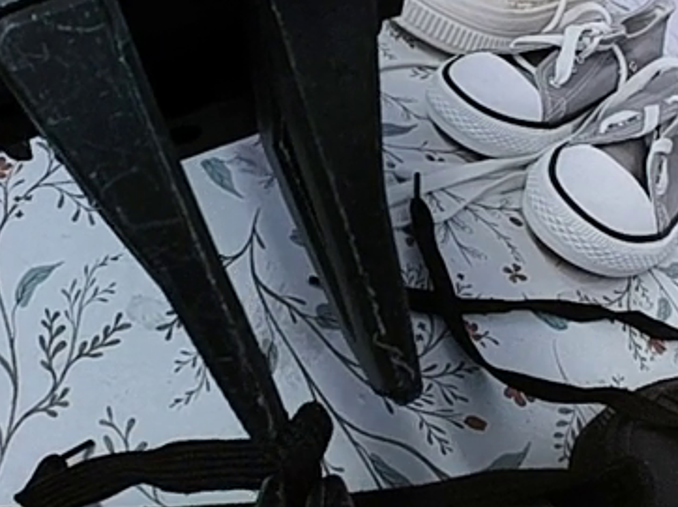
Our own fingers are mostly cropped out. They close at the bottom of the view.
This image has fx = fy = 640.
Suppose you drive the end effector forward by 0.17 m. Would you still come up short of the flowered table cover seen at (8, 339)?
nope

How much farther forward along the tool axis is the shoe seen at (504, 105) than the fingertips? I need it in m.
about 0.270 m

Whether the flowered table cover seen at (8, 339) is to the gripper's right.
nope

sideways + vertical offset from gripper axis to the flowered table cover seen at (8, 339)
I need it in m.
0.118 m left, 0.073 m down

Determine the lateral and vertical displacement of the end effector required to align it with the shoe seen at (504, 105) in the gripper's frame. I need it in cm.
11.8 cm right, 2.5 cm down

